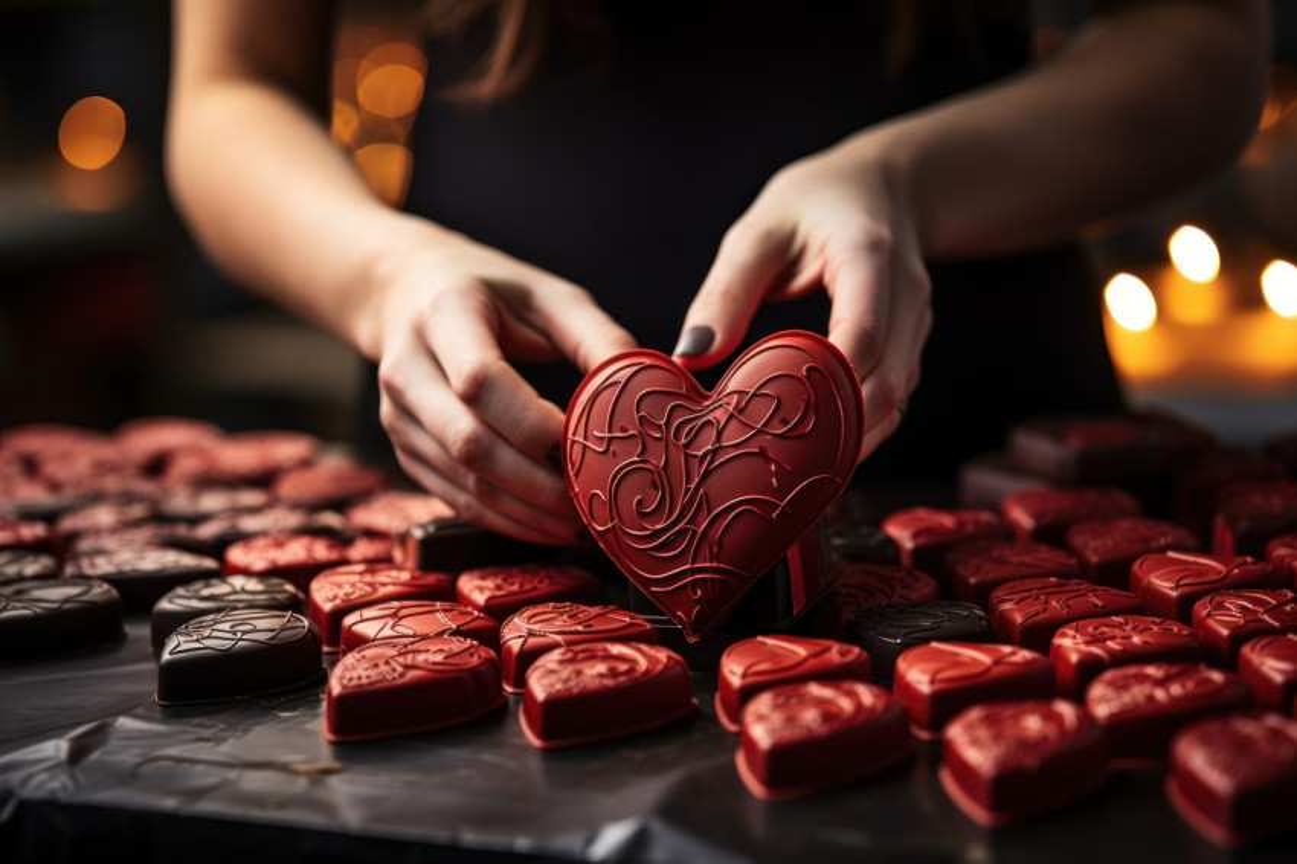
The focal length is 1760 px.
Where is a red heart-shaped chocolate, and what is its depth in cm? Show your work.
Location: (710, 466)
Endpoints: (594, 533), (856, 380)
Span in pixels = sqrt((856 - 594)^2 + (533 - 380)^2) = 303 px
Physical span ≈ 10.2 cm
Depth = focal length * physical span / span in pixels = 1760 * 10.2 / 303 = 59.2 cm
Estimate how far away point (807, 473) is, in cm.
58.4
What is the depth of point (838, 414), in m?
0.58
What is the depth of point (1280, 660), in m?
0.53
